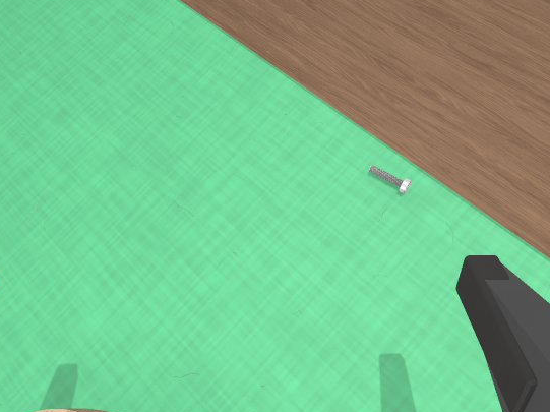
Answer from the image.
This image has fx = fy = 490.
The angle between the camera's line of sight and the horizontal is 67°.
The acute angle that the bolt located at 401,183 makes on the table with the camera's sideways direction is 34°.
